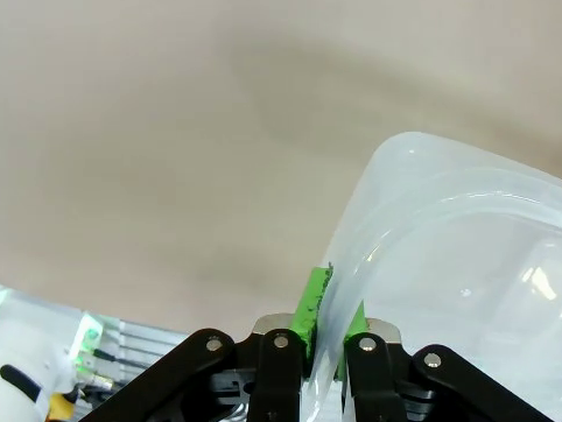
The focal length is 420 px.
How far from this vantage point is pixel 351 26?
29.8cm

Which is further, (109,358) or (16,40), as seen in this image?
(109,358)

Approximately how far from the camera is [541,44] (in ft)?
1.000

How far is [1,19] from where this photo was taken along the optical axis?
0.274 metres

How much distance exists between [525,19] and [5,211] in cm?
51.3

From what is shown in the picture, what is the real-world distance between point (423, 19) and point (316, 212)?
18.8 centimetres

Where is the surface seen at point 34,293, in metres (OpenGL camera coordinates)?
(-0.268, -0.091, -0.401)

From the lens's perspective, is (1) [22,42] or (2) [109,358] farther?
(2) [109,358]

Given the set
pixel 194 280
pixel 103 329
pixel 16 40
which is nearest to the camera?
pixel 16 40

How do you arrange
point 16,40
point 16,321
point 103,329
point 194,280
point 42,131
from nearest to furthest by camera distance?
point 16,40 < point 42,131 < point 194,280 < point 16,321 < point 103,329

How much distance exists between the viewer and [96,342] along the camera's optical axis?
57.8 centimetres

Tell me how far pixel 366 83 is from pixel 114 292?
31.0cm

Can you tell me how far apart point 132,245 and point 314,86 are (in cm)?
21.7

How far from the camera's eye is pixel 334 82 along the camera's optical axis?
0.318 m

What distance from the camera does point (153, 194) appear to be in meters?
0.355

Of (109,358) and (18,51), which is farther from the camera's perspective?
(109,358)

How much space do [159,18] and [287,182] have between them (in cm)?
17.0

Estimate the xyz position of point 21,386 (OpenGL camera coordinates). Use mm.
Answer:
(-309, -209, -405)

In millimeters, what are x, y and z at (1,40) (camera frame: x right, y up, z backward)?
(-240, 140, -283)

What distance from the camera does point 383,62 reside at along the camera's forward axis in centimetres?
31.2

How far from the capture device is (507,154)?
1.159 feet

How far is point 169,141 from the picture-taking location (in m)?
0.334

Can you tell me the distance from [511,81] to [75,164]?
15.31 inches
